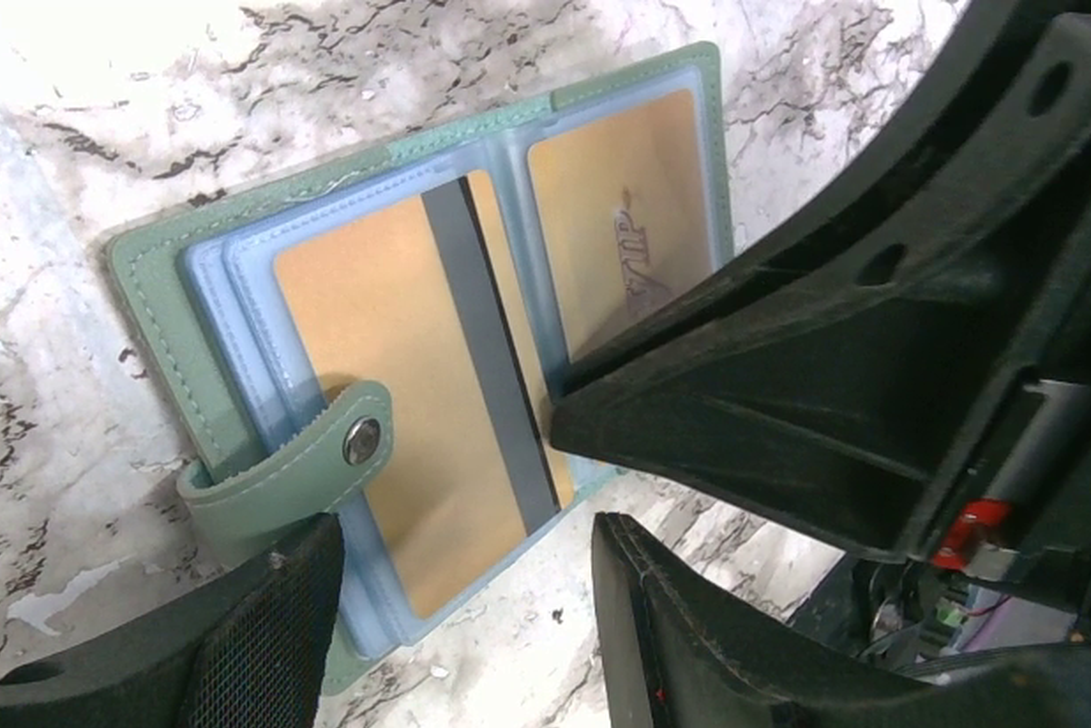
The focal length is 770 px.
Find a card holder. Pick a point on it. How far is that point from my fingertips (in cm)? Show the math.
Where the fingertips would meet: at (465, 529), depth: about 14.9 cm
Card holder: at (426, 281), depth: about 15.7 cm
Ahead = object depth - fingertip depth = 15.7 - 14.9 = 0.8 cm
Right of the fingertips: about -0.8 cm
Down from the fingertips: about -5.0 cm
Straight-line distance = sqrt(ahead^2 + right^2 + down^2) = sqrt(0.8^2 + (-0.8)^2 + (-5.0)^2) = 5.1 cm
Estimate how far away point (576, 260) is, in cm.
18.3
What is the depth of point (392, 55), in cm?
15.4
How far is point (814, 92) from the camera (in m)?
0.256
